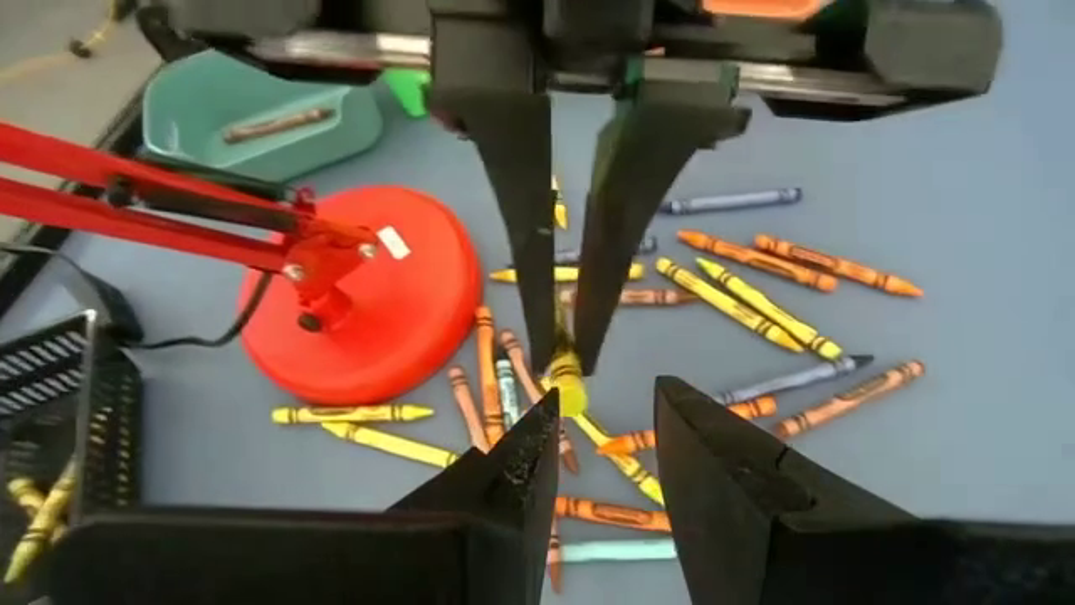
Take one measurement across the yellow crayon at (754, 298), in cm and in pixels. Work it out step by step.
Actual span ≈ 9.2 cm
Edges: (696, 258), (838, 357)
Apparent span = √((838 − 696)² + (357 − 258)²) = 173 px
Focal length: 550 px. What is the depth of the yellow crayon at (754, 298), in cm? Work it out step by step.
Distance = focal length × actual span / apparent span = 550 × 9.2 / 173 = 29.2 cm
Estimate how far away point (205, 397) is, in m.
0.322
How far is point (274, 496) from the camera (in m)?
0.287
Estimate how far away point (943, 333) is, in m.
0.285
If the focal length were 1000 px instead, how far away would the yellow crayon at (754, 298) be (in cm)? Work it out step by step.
Distance = focal length × actual span / apparent span = 1000 × 9.2 / 173 = 53.2 cm
